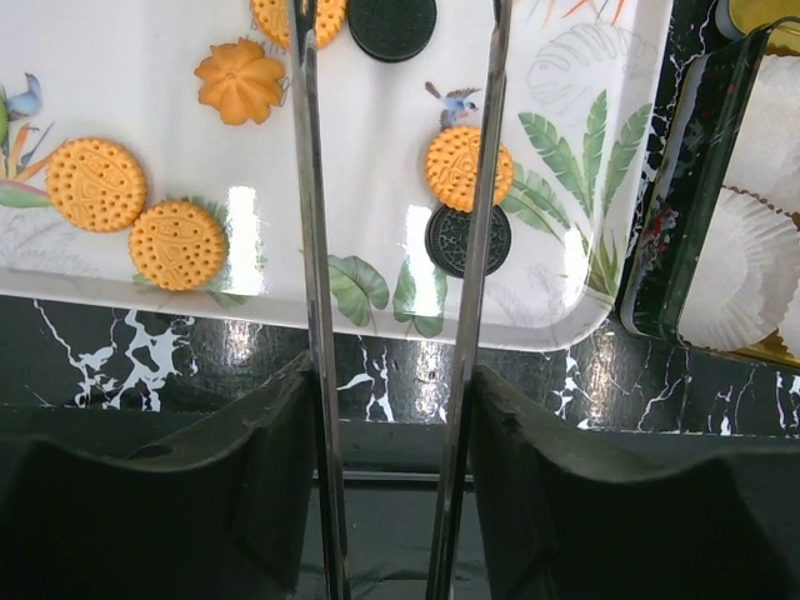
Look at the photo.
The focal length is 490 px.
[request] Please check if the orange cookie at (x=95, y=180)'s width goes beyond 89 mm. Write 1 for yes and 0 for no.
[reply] 0
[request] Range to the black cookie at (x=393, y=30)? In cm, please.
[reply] 24.9 cm
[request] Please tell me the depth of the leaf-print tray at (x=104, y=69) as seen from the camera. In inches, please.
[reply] 9.7 in
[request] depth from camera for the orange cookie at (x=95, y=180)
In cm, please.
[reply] 24.4 cm
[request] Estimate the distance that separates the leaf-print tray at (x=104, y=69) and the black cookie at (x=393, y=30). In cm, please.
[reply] 14.9 cm
